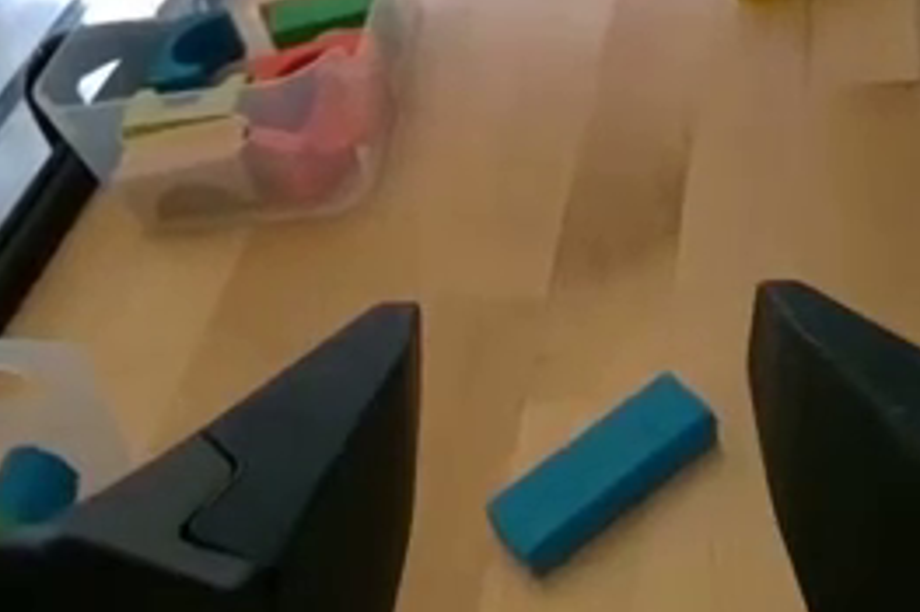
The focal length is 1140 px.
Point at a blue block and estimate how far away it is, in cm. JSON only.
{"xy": [603, 473], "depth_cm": 35.1}
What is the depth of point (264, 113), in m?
0.480
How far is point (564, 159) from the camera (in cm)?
49.1
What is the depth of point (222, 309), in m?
0.473
